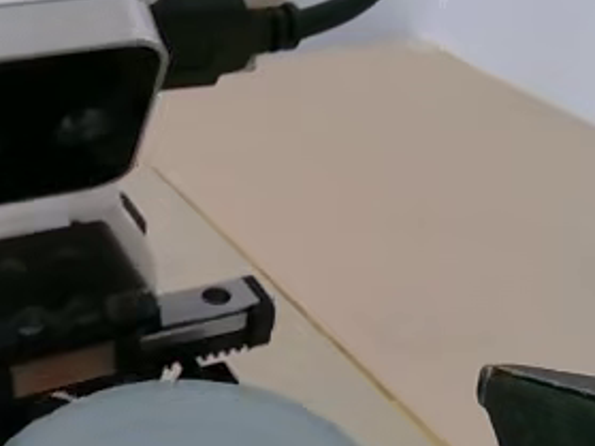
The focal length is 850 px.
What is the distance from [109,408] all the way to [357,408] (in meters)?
0.320

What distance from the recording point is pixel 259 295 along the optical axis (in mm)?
158

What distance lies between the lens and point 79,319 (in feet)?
0.450

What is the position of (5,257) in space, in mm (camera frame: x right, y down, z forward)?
(-51, 6, 144)

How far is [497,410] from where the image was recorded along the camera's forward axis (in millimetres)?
101

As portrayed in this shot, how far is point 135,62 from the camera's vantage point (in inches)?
4.95

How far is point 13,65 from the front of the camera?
11.5 cm

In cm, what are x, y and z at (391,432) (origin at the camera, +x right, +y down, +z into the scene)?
(4.4, 9.9, 40.4)

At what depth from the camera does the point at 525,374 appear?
9.8 cm

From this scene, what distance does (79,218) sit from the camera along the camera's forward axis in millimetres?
157

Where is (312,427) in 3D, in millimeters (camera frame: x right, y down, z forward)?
(2, 26, 105)

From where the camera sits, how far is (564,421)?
8.9cm

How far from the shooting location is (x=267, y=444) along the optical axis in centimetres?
10.1
